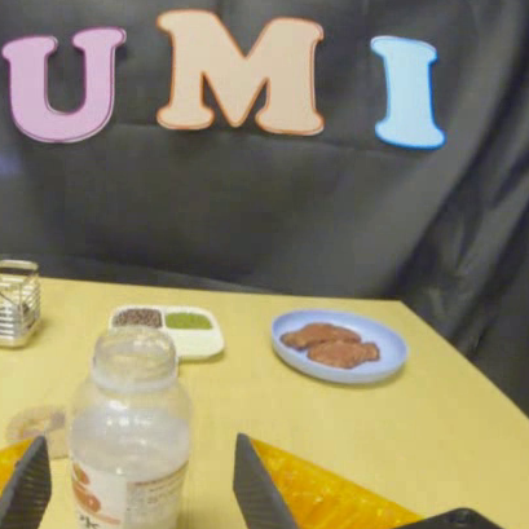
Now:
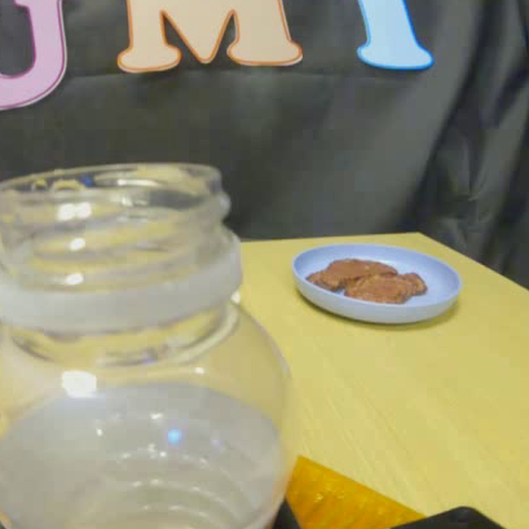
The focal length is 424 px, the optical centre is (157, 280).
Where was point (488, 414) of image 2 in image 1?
[379, 460]
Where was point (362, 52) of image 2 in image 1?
[379, 127]
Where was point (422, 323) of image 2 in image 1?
[365, 386]
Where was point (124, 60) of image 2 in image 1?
[163, 115]
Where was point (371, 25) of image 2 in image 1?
[393, 100]
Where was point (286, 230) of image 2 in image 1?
[284, 284]
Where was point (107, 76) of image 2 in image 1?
[147, 127]
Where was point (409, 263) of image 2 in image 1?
[372, 332]
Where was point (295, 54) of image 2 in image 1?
[317, 125]
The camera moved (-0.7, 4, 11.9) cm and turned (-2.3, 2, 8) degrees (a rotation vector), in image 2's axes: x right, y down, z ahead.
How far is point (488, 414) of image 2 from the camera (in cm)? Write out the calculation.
In image 1: (379, 460)
Lens distortion: too large to triangulate
Depth by eye ≈ 19.6 cm
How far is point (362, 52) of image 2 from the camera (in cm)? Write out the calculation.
In image 1: (379, 127)
Lens distortion: too large to triangulate
Depth by eye ≈ 60.2 cm
